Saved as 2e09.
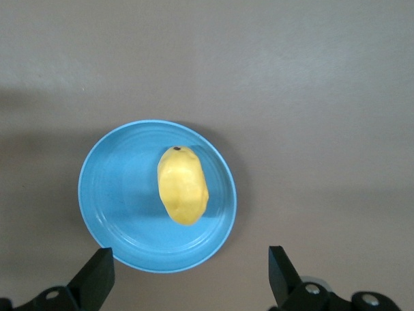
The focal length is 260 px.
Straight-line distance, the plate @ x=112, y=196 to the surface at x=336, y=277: 315 mm.
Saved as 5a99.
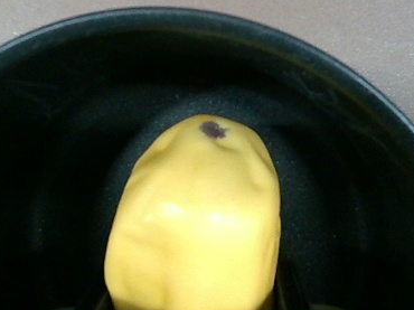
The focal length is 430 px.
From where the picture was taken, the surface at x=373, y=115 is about 100 mm away.
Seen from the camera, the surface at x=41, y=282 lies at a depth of 195 mm.
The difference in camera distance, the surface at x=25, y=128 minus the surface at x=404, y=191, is 33 mm.
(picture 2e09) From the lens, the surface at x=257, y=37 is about 298 mm away.
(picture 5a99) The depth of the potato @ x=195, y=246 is 120 mm.
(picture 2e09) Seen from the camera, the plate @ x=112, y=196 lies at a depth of 347 mm.
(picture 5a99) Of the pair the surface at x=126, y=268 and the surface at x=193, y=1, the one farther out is the surface at x=193, y=1.
